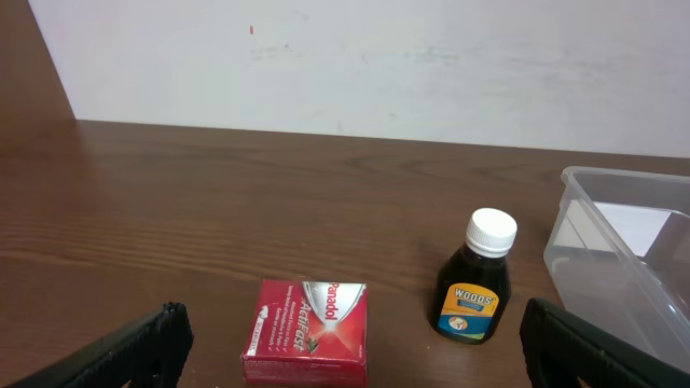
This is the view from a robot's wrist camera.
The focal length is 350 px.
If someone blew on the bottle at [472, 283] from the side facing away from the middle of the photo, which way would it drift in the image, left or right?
left
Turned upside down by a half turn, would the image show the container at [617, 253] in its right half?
no
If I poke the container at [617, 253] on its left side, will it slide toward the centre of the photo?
no
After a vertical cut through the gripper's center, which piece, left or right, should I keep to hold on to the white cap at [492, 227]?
right
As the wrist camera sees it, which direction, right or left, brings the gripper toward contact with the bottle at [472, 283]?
right
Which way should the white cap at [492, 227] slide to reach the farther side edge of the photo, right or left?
left
